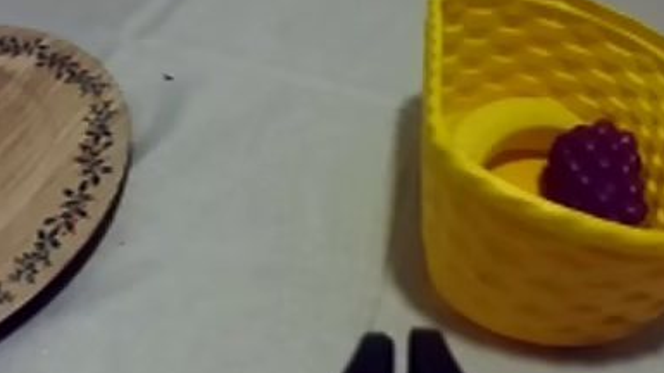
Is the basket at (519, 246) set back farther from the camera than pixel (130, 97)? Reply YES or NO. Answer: NO
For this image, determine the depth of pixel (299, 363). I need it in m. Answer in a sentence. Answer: From where the picture was taken, pixel (299, 363) is about 0.303 meters away.
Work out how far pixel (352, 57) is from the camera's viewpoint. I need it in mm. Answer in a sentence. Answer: Pixel (352, 57) has a depth from the camera of 495 millimeters.
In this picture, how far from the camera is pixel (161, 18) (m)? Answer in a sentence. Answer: The distance between the lens and pixel (161, 18) is 0.502 meters.
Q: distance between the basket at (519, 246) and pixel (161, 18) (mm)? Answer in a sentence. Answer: The Euclidean distance from the basket at (519, 246) to pixel (161, 18) measures 352 millimeters.
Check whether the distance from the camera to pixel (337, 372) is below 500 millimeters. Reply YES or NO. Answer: YES
